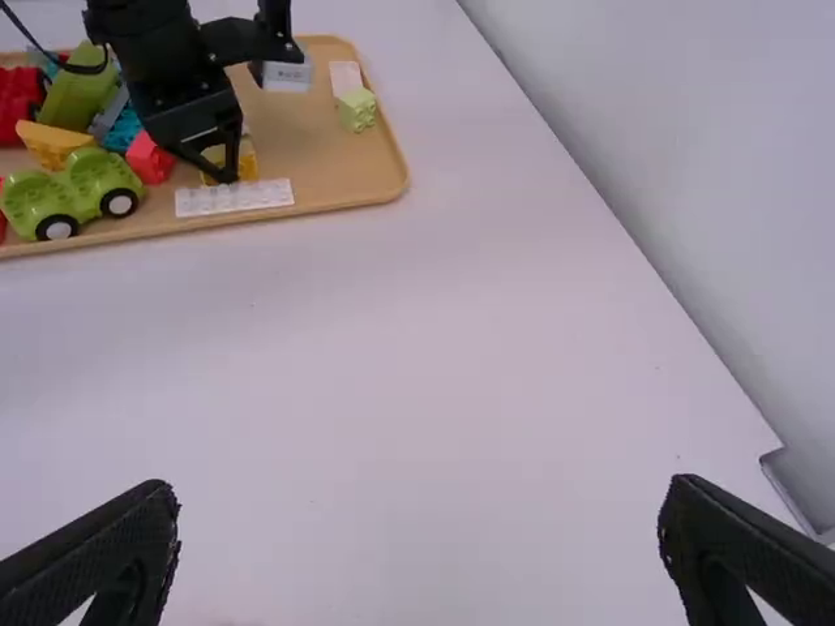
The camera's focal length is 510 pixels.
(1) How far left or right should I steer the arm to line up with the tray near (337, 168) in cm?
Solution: Left by 7.9 cm
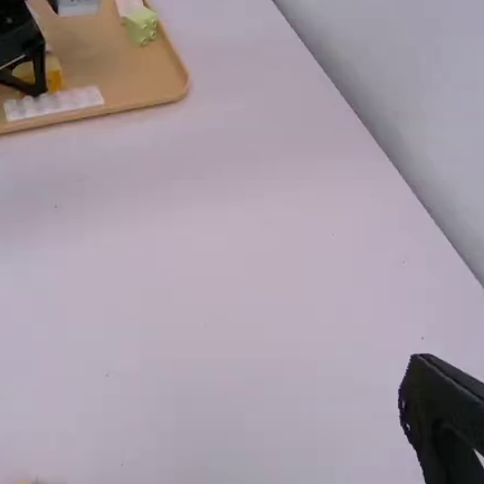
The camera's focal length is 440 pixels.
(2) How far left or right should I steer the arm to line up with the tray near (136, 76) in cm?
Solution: Left by 6.6 cm
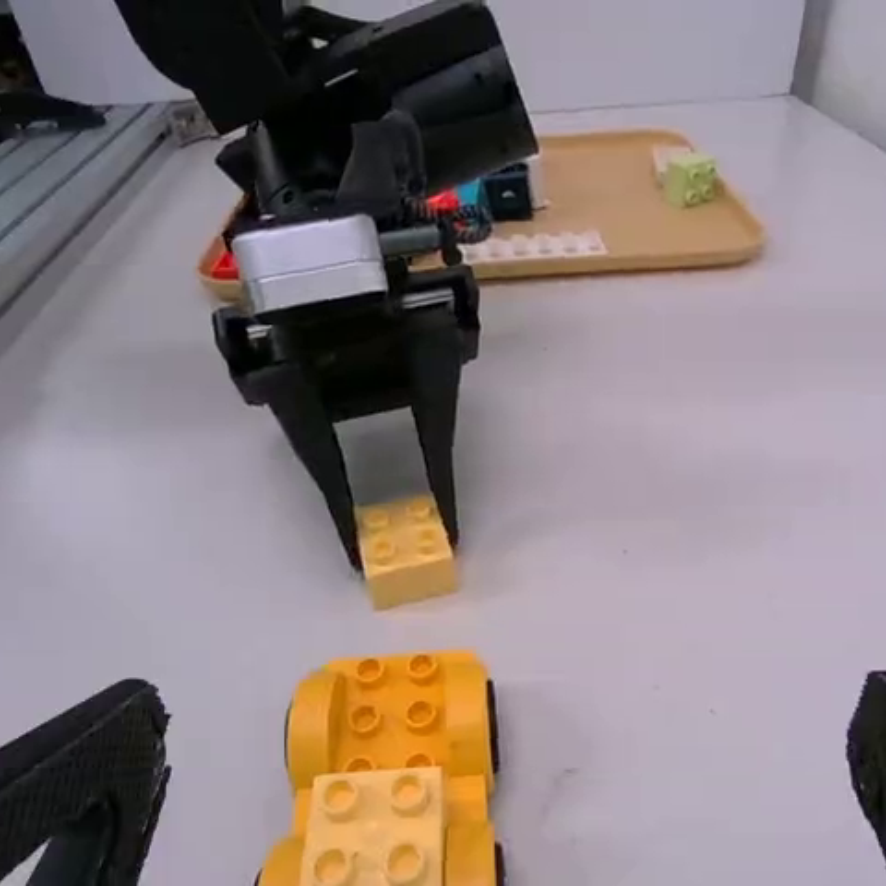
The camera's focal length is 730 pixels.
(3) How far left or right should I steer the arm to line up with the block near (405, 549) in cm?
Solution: Left by 3.8 cm
